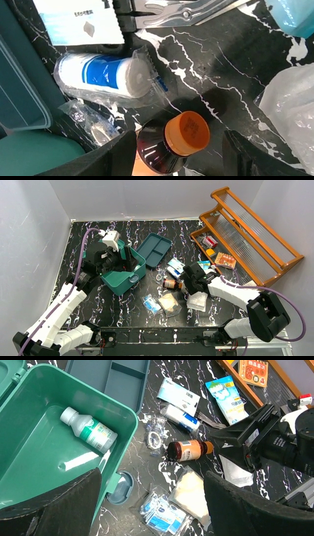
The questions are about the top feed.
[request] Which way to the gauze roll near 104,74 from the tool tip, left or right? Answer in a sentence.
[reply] Aligning the TCP with the gauze roll near 104,74 requires a shift to the left.
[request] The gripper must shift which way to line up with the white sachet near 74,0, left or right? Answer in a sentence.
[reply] In this image, the white sachet near 74,0 sits on the gripper's left.
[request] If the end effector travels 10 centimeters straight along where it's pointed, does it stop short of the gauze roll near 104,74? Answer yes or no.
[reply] no
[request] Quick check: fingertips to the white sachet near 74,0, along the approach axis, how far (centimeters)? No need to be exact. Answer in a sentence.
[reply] Counting only the direction the gripper points, the white sachet near 74,0 is ahead of the jaw tips by 9 centimeters.
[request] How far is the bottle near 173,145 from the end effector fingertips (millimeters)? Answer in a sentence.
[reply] The distance separating the bottle near 173,145 from the fingertips is 18 millimeters.
